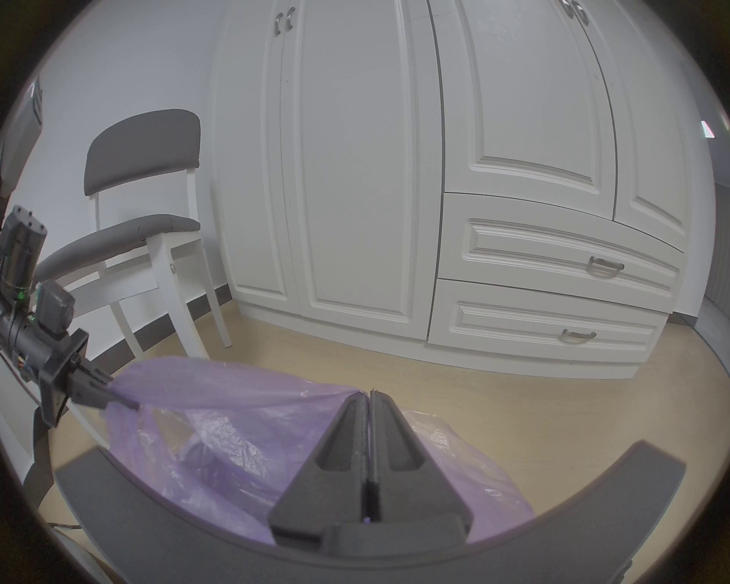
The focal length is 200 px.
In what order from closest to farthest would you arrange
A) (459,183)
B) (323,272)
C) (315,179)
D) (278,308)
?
1. (459,183)
2. (315,179)
3. (323,272)
4. (278,308)

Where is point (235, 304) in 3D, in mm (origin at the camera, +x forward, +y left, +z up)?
(902, 664, -64)

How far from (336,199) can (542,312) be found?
0.553 meters

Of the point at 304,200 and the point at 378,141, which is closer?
the point at 378,141

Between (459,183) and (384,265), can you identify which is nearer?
(459,183)

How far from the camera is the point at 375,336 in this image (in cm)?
57.2

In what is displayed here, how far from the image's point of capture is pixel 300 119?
1.240ft

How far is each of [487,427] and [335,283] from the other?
1.683 feet

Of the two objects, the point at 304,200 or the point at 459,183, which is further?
the point at 304,200

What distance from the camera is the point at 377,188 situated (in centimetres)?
39.6

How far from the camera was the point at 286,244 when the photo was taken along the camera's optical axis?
1.778 ft

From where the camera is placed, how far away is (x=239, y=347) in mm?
607

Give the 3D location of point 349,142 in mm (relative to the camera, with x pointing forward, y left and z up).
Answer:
(371, 33, 332)

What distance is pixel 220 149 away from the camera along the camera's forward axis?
486 mm

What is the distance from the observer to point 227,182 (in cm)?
53.0

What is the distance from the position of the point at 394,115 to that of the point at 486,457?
2.329ft

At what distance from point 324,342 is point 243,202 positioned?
53.3 cm

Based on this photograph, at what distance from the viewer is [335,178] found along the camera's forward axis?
417 mm

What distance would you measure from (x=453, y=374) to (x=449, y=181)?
47.6 cm

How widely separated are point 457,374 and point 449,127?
1.924 ft

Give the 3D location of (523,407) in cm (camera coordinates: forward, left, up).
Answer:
(35.7, -38.8, -28.2)

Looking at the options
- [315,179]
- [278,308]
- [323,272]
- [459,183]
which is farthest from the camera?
[278,308]

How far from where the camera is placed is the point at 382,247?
0.448 metres
